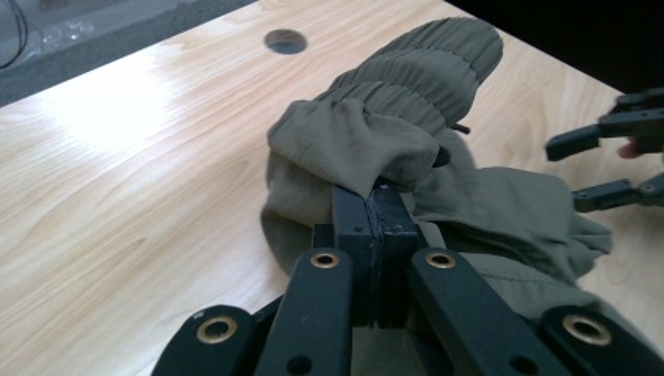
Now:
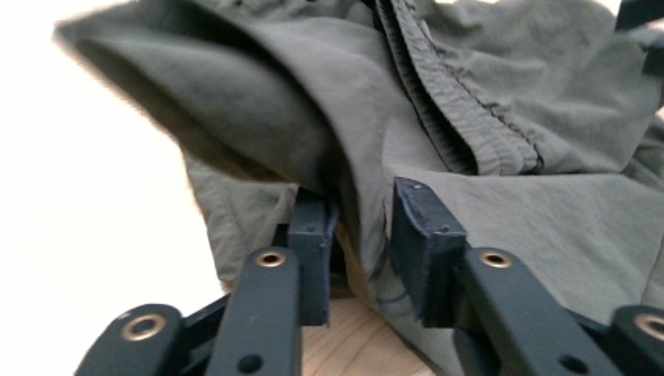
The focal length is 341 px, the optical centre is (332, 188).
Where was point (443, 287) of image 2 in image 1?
on the gripper
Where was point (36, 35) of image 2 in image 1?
out of view
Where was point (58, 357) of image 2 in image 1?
out of view
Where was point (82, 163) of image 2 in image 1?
out of view
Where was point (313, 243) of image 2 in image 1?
on the gripper
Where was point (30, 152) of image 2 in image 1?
out of view
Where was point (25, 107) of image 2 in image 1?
out of view
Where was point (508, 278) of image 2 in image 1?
on the gripper
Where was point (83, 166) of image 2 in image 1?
out of view
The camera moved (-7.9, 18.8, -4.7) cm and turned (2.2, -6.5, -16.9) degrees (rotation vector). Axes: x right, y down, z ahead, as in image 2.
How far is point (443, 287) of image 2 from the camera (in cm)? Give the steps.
Same point in image 1: it moves with the camera, so can't triangulate
Depth ≈ 7.8 cm
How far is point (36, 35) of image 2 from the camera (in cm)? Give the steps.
Same point in image 1: out of view, so can't triangulate
Depth ≈ 21.5 cm
